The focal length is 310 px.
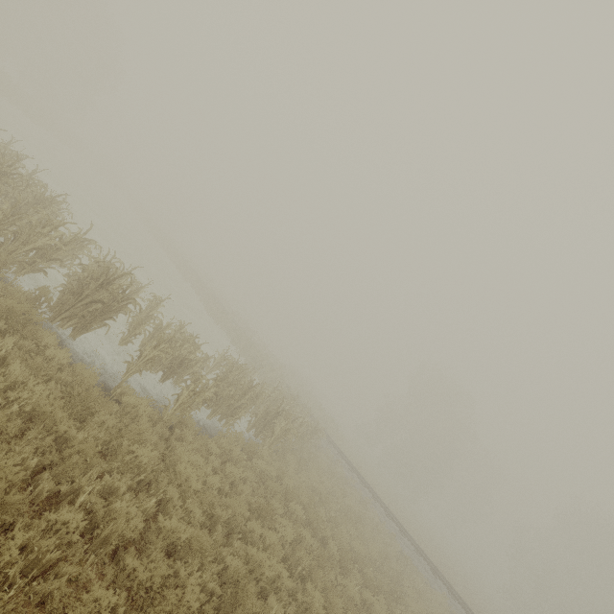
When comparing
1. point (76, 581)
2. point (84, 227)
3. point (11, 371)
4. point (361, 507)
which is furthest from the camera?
point (84, 227)

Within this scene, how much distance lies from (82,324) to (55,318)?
1.88 feet

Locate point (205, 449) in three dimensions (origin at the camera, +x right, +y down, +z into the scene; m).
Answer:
(-2.84, 4.00, 8.62)

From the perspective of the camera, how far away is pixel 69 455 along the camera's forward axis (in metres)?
4.46

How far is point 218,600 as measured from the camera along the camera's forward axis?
191 inches

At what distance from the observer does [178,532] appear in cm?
474

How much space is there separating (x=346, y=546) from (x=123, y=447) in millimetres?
8819

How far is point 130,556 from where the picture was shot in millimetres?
3932

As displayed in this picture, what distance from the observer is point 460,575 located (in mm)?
31094

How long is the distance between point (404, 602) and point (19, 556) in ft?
43.1

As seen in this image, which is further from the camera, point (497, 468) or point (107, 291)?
point (497, 468)

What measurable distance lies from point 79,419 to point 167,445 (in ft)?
7.27

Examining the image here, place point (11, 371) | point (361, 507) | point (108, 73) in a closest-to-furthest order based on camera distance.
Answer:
point (11, 371) → point (361, 507) → point (108, 73)

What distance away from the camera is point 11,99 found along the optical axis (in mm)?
28281

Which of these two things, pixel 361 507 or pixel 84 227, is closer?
pixel 361 507

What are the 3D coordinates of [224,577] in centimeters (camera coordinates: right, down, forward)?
(-147, 478, 543)

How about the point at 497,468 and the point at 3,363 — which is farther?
the point at 497,468

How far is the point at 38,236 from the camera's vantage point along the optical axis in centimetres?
712

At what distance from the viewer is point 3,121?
2300 cm

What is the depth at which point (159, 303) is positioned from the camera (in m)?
11.1
